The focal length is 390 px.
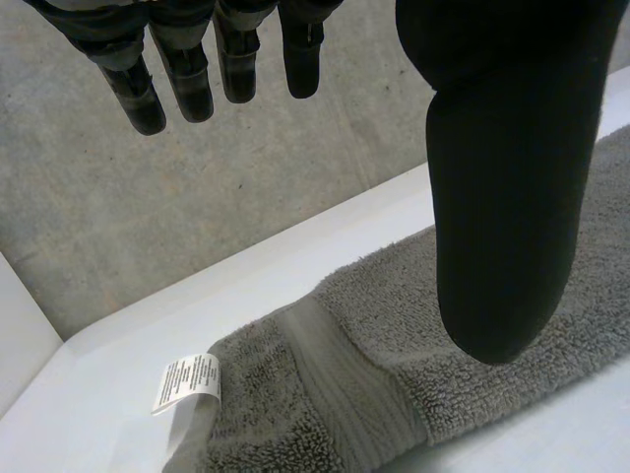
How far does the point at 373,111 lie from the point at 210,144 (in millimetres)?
290

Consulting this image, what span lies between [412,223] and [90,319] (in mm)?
524

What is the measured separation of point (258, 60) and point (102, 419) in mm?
534

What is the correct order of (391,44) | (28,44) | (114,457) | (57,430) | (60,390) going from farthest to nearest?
1. (391,44)
2. (28,44)
3. (60,390)
4. (57,430)
5. (114,457)

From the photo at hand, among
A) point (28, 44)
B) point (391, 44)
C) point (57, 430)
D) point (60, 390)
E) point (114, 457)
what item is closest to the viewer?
point (114, 457)

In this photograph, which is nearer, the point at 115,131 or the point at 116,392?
the point at 116,392

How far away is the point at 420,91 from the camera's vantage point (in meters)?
0.703

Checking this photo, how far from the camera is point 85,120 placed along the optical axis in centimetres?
56.7

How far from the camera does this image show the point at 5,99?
0.537 meters

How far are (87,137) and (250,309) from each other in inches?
14.82

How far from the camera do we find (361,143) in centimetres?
69.1

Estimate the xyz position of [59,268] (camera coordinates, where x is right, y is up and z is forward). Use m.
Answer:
(-0.397, -0.045, 0.593)

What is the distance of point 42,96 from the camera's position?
54.8cm

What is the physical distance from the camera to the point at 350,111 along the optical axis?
67.5 cm

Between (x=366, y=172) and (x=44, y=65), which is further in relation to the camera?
(x=366, y=172)

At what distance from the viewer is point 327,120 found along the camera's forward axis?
0.666 metres

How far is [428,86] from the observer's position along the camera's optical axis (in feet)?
2.316

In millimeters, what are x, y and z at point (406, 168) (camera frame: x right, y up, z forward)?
(169, 134, 723)

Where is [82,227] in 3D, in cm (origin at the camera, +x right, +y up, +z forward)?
(-36.0, 1.9, 59.1)

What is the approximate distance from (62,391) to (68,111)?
389 millimetres

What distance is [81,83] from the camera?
1.829 feet

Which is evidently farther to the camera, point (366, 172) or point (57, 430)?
point (366, 172)

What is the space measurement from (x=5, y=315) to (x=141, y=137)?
0.305 metres
